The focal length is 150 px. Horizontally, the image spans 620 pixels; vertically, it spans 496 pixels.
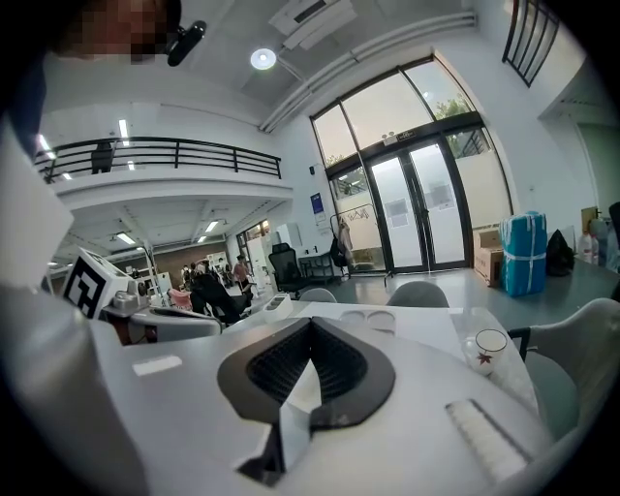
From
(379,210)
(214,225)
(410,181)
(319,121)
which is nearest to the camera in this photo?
(410,181)

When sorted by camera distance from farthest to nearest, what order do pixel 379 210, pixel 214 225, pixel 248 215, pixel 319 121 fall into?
1. pixel 248 215
2. pixel 214 225
3. pixel 319 121
4. pixel 379 210

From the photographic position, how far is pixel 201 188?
2.106 meters

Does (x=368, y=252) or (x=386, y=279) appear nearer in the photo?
(x=386, y=279)

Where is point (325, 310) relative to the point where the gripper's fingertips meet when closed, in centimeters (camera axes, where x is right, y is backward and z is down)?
(7.4, -61.1, 28.4)

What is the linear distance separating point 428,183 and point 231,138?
423.4cm

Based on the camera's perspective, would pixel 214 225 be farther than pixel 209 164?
Yes

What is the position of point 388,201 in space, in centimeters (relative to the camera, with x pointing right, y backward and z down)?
(142.2, -249.5, -83.4)

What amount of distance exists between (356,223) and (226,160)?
3094 mm

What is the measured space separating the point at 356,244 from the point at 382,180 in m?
1.388

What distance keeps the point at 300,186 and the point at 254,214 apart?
215.4 centimetres

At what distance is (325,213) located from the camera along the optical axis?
3142 millimetres

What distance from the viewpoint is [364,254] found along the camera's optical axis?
9.673 feet

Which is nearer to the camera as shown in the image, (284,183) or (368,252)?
(368,252)

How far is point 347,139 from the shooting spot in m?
2.707

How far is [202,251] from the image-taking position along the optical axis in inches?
173.65

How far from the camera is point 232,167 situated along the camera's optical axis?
2.679 meters

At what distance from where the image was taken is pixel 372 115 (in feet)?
7.337

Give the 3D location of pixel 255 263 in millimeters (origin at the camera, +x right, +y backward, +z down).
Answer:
(-1953, -4724, 628)

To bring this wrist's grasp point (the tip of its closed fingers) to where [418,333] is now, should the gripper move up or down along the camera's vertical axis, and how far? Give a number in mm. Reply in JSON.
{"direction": "down", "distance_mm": 238}

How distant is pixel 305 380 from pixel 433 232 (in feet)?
9.148

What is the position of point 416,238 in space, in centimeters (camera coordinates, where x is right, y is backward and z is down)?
(184.3, -229.5, -11.9)

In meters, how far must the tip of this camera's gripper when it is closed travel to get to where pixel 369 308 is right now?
0.633

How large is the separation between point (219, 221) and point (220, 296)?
2.961m

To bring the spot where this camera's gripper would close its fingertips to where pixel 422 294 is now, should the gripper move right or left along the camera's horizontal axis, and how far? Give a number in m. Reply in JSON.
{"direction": "right", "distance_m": 0.563}

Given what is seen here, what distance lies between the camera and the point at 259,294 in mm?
3792

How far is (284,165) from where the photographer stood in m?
3.648
